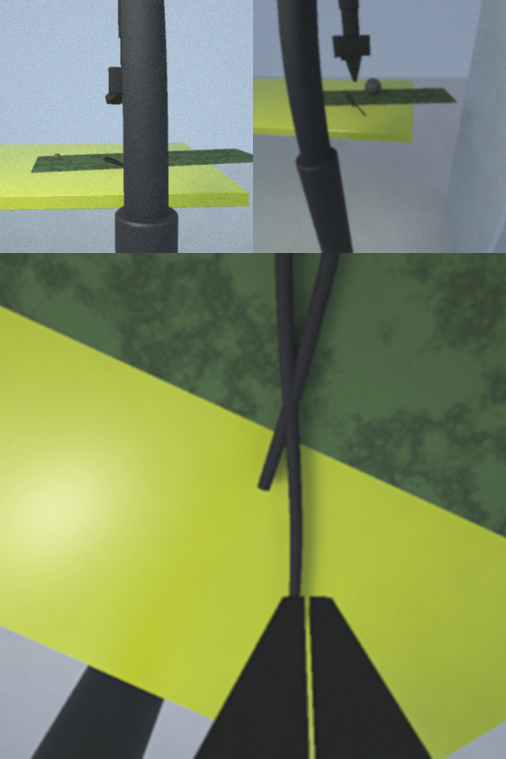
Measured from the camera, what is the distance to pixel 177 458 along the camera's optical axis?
180 mm

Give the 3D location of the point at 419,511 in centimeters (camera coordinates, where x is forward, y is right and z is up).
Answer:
(17.6, 8.0, -0.2)

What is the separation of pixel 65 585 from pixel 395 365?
210mm

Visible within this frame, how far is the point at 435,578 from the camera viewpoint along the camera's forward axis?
0.632 ft

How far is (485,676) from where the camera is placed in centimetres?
22.1

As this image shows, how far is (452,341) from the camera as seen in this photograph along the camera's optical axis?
14.0cm

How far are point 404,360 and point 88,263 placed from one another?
0.412 ft

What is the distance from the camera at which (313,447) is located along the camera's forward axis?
0.549 feet

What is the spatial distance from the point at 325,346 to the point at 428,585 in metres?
0.13

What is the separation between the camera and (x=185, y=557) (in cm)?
20.7

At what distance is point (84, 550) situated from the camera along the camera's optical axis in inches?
8.38

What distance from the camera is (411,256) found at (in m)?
0.13

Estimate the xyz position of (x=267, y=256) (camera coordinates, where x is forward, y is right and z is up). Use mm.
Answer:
(136, 6, 90)

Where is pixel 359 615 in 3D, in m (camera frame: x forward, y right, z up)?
(0.211, 0.061, -0.062)

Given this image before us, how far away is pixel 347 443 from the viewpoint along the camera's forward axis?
164mm
